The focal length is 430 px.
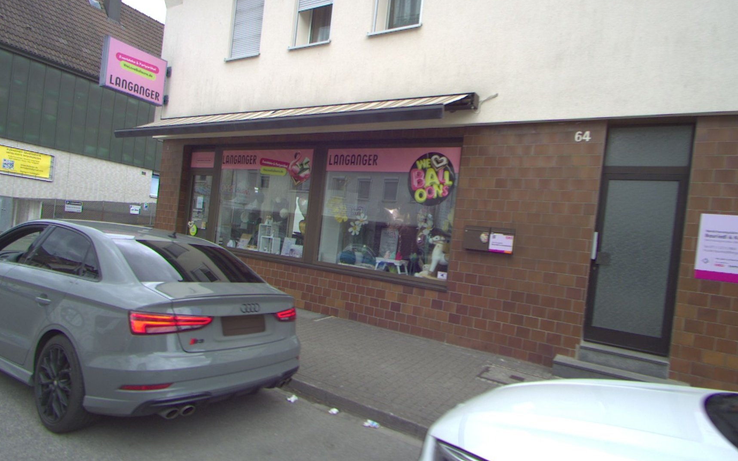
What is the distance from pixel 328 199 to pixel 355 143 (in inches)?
52.9

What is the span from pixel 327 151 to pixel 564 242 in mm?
4340

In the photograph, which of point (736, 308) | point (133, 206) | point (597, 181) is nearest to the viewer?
point (736, 308)

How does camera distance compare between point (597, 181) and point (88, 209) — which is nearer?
point (597, 181)

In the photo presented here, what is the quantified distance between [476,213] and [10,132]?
1954 cm

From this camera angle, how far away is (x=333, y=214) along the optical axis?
8.19 meters

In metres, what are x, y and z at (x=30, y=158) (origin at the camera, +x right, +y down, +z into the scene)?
(-13.72, -2.79, 18.07)

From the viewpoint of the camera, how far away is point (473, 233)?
19.5 ft

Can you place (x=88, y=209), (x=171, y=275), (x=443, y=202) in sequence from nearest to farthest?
1. (x=171, y=275)
2. (x=443, y=202)
3. (x=88, y=209)

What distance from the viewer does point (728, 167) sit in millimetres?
4531

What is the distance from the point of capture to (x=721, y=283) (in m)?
4.47

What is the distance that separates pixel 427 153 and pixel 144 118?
19.6m

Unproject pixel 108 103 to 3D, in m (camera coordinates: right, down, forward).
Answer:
(-11.88, -5.60, 20.35)

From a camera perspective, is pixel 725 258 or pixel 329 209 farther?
pixel 329 209

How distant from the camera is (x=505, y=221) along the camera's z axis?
584cm

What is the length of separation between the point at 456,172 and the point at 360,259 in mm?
2604

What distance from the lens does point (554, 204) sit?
215 inches

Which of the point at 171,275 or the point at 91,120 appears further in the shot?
the point at 91,120

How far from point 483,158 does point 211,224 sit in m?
6.21

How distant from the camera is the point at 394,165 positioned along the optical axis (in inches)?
278

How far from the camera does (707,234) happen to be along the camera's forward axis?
4.60 m

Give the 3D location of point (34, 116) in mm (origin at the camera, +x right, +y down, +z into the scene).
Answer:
(-13211, -4327, 17669)

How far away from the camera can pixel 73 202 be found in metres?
19.4
